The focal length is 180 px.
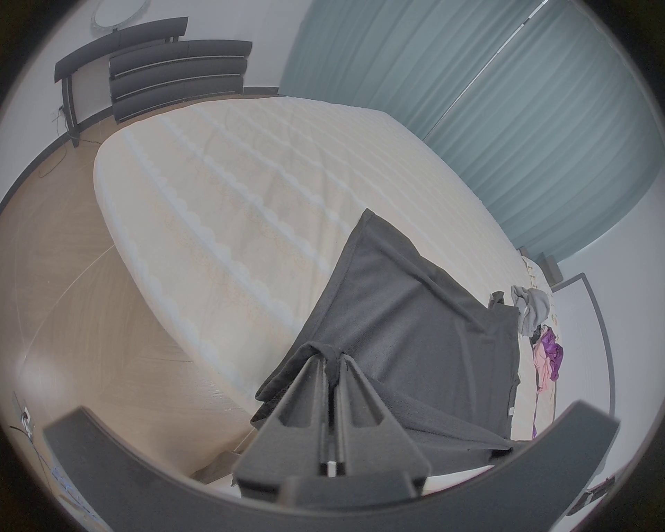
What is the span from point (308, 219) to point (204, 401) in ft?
1.84

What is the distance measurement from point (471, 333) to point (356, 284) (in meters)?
0.27

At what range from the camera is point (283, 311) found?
174 millimetres

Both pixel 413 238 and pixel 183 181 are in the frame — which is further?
pixel 413 238

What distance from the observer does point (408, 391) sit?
18.0cm

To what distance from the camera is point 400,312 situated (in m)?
0.23

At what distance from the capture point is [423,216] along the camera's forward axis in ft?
1.29

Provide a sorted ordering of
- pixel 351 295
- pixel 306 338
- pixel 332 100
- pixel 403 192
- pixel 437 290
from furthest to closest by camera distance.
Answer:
pixel 332 100
pixel 403 192
pixel 437 290
pixel 351 295
pixel 306 338

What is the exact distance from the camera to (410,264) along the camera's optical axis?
0.27 meters

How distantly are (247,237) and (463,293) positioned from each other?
1.304 feet

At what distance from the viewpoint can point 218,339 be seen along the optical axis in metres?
0.14

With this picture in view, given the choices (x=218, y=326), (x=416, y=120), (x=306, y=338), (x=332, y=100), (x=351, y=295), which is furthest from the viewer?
(x=332, y=100)

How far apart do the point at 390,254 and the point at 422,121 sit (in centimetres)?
153.1

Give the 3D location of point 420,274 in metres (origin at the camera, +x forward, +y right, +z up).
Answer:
(0.268, 0.140, -0.014)

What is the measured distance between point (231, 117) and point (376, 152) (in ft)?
1.28

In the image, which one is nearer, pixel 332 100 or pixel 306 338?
pixel 306 338

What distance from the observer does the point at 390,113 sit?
1177 millimetres

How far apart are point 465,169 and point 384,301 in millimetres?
1576

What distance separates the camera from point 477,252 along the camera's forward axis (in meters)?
0.47

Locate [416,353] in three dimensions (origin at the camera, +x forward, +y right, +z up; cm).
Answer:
(21.2, 11.3, -11.8)

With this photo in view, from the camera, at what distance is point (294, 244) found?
0.21 metres

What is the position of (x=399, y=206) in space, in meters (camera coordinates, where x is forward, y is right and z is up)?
(0.361, 0.143, 0.126)

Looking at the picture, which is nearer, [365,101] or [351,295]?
[351,295]
